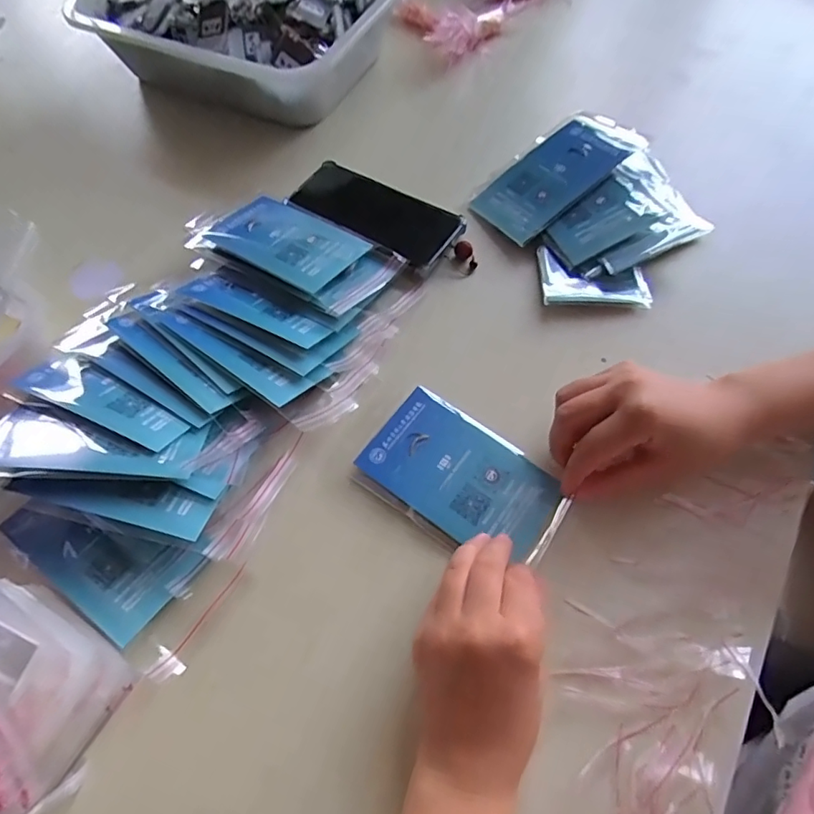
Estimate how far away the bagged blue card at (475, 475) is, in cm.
38.1
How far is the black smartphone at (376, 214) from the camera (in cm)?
49.7
